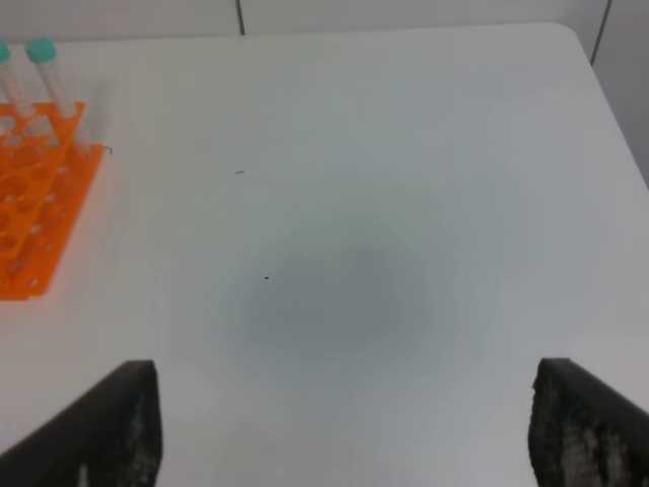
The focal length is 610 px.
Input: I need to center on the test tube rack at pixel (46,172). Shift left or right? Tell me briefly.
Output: The test tube rack at pixel (46,172)? left.
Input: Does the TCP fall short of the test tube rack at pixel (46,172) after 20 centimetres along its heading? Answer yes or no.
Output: yes
